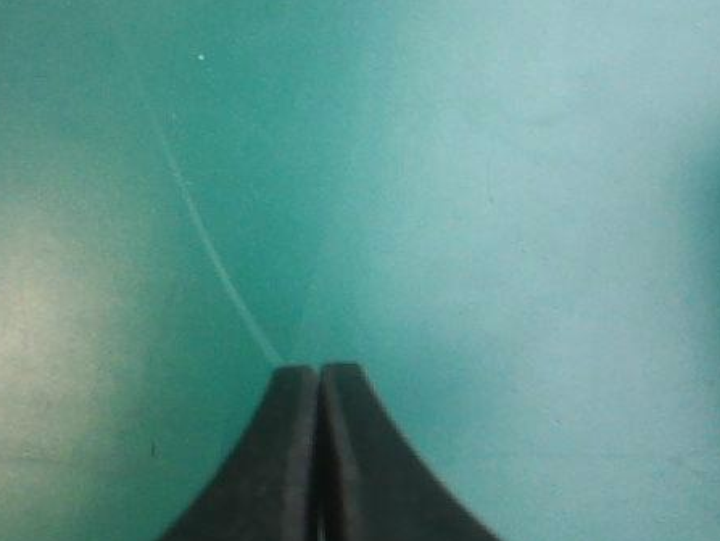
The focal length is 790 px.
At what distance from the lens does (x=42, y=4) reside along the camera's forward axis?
19.3cm

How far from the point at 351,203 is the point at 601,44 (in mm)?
74

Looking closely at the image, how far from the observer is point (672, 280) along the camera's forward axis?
0.202 meters

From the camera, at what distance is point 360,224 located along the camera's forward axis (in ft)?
0.649

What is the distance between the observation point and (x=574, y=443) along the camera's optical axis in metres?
0.201

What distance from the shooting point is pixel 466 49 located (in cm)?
19.8

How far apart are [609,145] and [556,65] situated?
0.078ft

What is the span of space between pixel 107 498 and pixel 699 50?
18.3cm

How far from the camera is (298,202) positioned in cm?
19.7

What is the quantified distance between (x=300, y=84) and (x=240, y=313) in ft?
0.194

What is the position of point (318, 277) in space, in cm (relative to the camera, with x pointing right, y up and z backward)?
(-1.0, -0.2, -19.8)

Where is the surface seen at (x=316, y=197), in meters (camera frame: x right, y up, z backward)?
(-0.011, 0.018, -0.197)

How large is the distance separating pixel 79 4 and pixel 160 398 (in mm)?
101

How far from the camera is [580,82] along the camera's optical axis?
200 millimetres

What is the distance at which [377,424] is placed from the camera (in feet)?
0.323

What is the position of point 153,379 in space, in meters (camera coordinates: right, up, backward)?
(-0.051, -0.027, -0.196)

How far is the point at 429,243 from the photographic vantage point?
0.652ft

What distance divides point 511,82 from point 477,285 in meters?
0.051
